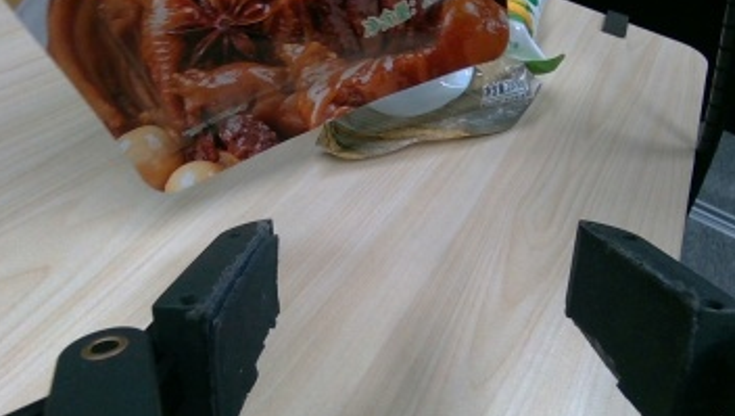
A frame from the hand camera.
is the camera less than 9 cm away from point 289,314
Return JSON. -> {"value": false}
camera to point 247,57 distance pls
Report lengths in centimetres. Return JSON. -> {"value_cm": 19}
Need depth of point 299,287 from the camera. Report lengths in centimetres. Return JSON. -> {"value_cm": 19}
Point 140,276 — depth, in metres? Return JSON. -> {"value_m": 0.19}
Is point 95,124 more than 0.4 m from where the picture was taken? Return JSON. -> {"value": false}
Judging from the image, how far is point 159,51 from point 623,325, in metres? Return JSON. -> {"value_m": 0.18}
